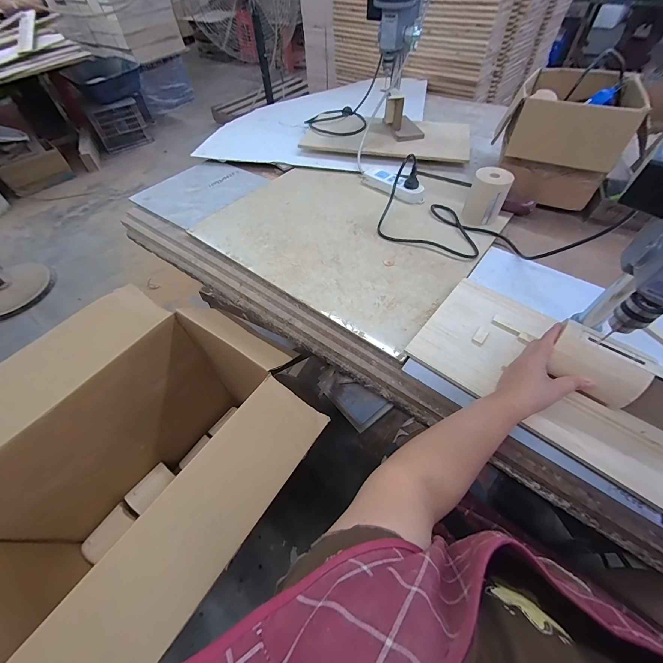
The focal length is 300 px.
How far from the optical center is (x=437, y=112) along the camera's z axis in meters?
1.08

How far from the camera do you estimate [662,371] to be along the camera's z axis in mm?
344

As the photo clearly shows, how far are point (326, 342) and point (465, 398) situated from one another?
0.25 m

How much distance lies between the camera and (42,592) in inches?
17.14

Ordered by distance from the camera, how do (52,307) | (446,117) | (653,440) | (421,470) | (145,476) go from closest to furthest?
(421,470)
(653,440)
(145,476)
(446,117)
(52,307)

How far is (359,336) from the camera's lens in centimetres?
52.9

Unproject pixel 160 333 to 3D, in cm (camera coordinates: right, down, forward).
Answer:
(-33.8, 0.4, 59.1)

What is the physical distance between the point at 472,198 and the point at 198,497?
0.80 m

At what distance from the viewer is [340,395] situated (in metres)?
1.12

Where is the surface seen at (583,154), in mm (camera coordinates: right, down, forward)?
(507, -357, 604)

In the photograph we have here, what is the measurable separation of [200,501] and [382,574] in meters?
0.35

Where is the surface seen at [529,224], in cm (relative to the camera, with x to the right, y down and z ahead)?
(47.2, -25.5, 71.3)

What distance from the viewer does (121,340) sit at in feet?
1.89

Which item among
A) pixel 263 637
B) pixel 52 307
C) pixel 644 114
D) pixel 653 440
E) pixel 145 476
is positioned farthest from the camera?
pixel 52 307

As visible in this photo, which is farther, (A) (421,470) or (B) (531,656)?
(A) (421,470)

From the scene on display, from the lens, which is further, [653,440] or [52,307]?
[52,307]

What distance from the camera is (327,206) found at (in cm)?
75.9

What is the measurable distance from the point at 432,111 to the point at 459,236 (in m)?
0.73

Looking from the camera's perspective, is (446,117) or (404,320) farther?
(446,117)

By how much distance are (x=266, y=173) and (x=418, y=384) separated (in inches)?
30.11

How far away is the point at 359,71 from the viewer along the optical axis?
1440 mm

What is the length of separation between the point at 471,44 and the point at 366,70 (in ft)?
1.57

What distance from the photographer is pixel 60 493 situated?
0.56 meters
